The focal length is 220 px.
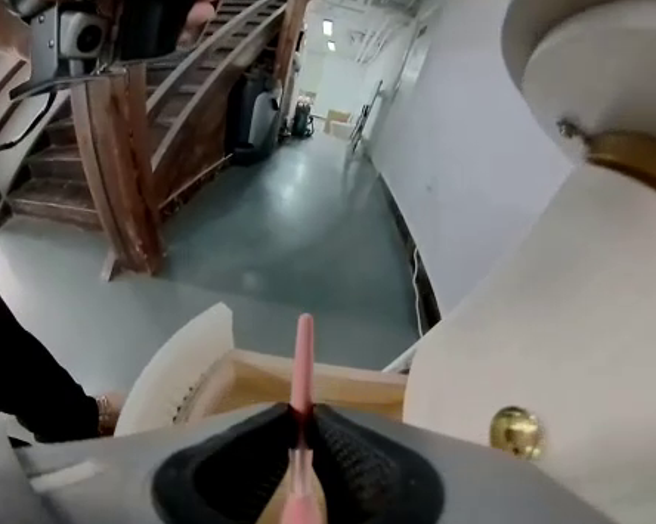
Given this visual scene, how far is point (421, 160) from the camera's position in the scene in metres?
1.531

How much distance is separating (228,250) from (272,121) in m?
1.388

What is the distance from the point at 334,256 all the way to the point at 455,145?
936 millimetres

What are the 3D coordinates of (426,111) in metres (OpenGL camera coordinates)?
(0.809, 1.235, -1.637)

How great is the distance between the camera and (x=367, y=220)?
1.582m

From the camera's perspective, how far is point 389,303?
1.028 m

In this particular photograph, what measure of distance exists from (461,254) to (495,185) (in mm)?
320

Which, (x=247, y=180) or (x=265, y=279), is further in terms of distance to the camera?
(x=247, y=180)

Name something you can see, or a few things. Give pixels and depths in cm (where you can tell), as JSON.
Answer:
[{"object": "open drawer", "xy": [352, 378]}, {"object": "floor", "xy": [271, 228], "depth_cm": 116.6}, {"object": "pink makeup stick", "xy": [302, 352]}]

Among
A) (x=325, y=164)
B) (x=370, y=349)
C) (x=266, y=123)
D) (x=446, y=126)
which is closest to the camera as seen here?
(x=370, y=349)

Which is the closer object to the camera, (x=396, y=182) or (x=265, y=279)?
(x=265, y=279)

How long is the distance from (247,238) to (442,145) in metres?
1.290

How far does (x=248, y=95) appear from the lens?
138.5 cm

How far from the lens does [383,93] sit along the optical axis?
9.747ft

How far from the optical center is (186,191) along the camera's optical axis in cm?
108.5

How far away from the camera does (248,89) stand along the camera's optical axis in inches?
53.47

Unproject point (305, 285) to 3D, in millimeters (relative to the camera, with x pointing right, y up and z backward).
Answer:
(-97, -100, -940)

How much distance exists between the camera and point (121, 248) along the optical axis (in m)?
0.624
